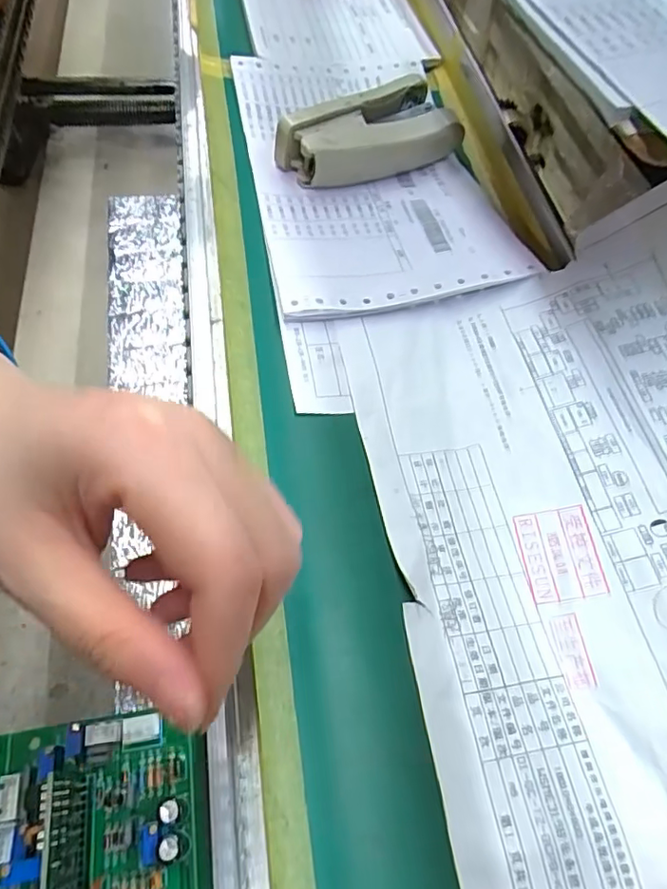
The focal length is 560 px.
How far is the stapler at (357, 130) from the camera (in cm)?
34.0
